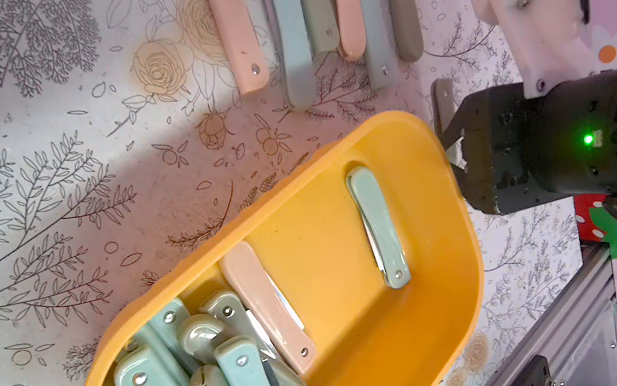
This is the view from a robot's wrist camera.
Estimate the true distance between the spot at pixel [447, 343] and the spot at pixel [611, 242]. Tell me briefly.
Straight line: 421 mm.
Estimate the true distance between the spot at pixel [424, 80] and the spot at pixel [116, 101]. Tell me briefly.
Straight line: 238 mm.
Estimate the true distance between the spot at pixel [80, 288] and the spot at pixel [414, 266]. Tell me briefly.
Straight line: 230 mm.
distance from camera to the spot at pixel [424, 80]? Tell me briefly.
The depth is 347 mm.
camera distance: the spot at pixel [291, 35] less than the spot at pixel [414, 266]? Yes or no?
yes
Check which of the spot at pixel [611, 242] and the spot at pixel [80, 288] is farther from the camera. Tell me briefly.
My answer is the spot at pixel [611, 242].
Is the spot at pixel [116, 101] located more distant from the camera compared to the spot at pixel [447, 343]? Yes or no?
no
